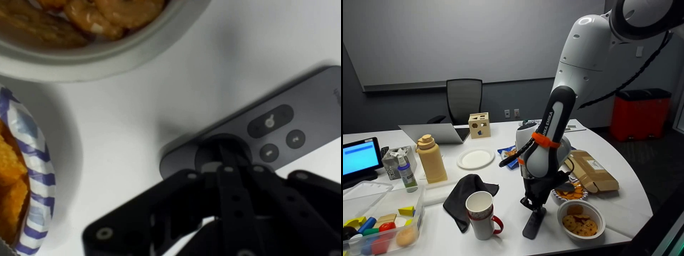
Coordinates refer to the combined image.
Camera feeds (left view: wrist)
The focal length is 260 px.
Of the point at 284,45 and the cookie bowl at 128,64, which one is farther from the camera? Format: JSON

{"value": "point at 284,45"}

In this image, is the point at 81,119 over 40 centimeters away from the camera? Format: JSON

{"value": false}

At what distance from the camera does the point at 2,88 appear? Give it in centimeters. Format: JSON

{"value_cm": 13.8}

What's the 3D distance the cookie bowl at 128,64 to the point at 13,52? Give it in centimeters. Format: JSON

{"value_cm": 4.9}

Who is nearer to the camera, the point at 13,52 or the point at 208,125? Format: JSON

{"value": "point at 13,52"}

